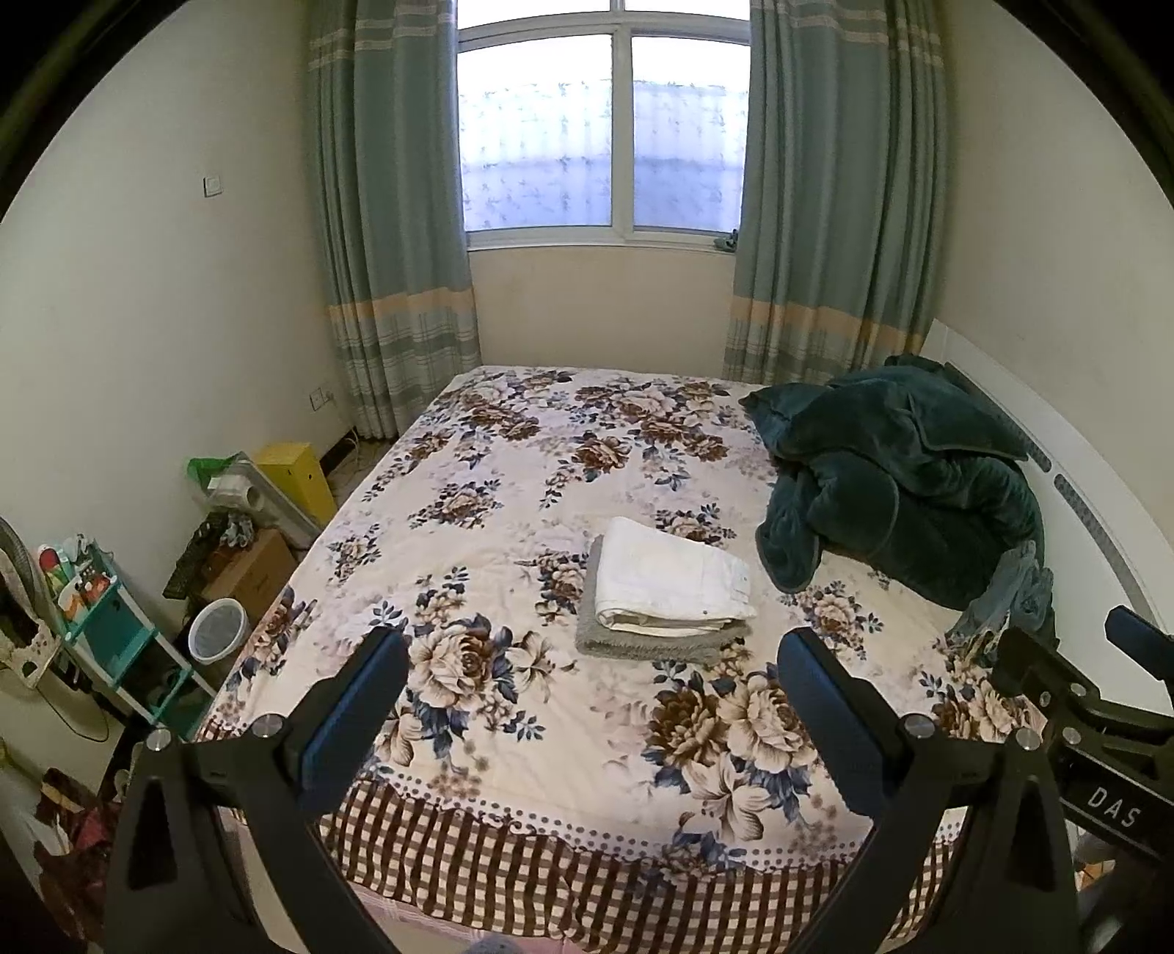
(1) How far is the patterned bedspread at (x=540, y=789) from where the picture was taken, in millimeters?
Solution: about 568 mm
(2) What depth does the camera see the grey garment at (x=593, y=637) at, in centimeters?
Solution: about 75.2 cm
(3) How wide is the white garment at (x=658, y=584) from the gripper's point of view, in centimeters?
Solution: about 28.6 cm
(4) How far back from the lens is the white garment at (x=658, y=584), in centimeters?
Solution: about 77.2 cm
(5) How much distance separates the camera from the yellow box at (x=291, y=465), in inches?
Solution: about 58.6 in
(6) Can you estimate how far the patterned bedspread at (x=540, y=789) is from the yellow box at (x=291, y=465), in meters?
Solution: about 1.569 m
